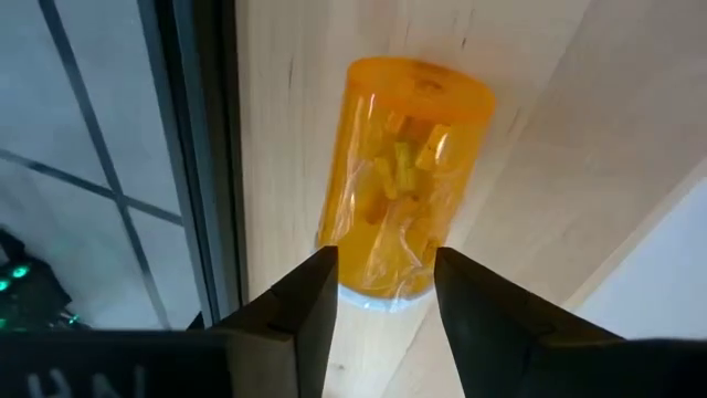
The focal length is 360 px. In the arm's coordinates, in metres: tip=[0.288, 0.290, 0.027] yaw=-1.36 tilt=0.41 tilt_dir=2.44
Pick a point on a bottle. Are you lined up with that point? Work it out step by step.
Bottle: pixel (403, 176)
Spot straight below the gripper: (394, 252)
Error right in the picture: about -0.001 m
Error up in the picture: about 0.025 m
Picture right, in the arm's axes = (cos(yaw), sin(yaw)) = (cos(-1.36), sin(-1.36)) = (0.209, -0.978)
Picture up, in the arm's axes = (-sin(yaw), cos(yaw)) = (0.978, 0.209)
Move = error right * picture right + error up * picture up = -0.001 * (0.209, -0.978) + 0.025 * (0.978, 0.209) = (0.024, 0.006) m
New position = tip + move = (0.288, 0.290) + (0.024, 0.006) = (0.312, 0.296) m
Length of the move = sqrt(0.024^2 + 0.006^2) = 0.025 m
Lined up (within 0.02 m)? 0.025 >= 0.02, so no
